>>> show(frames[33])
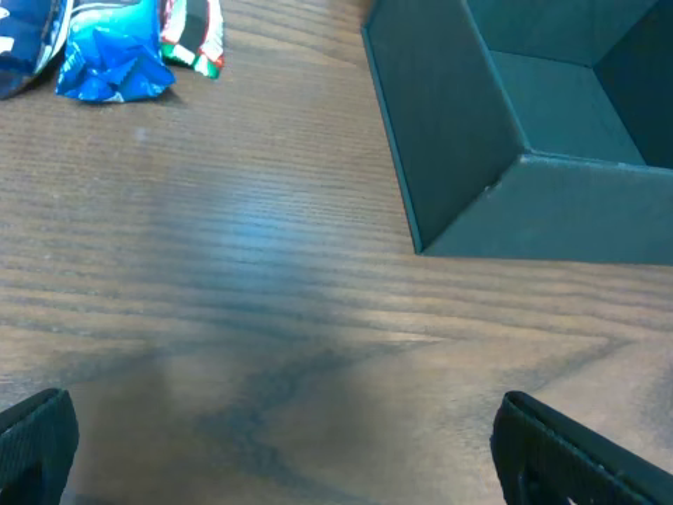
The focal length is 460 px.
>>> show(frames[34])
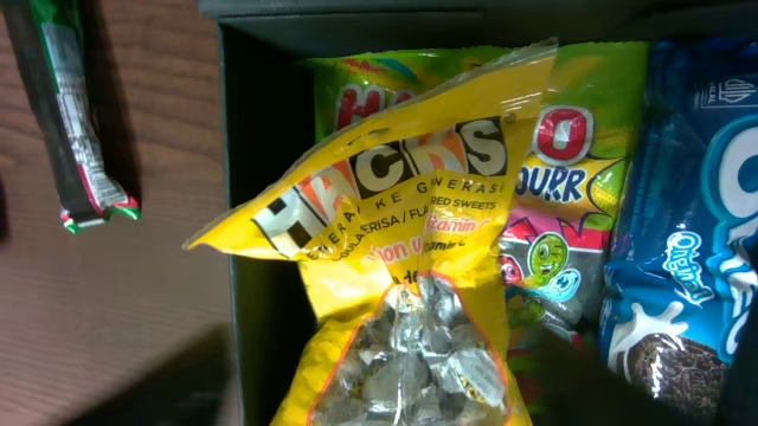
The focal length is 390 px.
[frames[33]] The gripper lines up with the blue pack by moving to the left.
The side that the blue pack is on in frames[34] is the right.
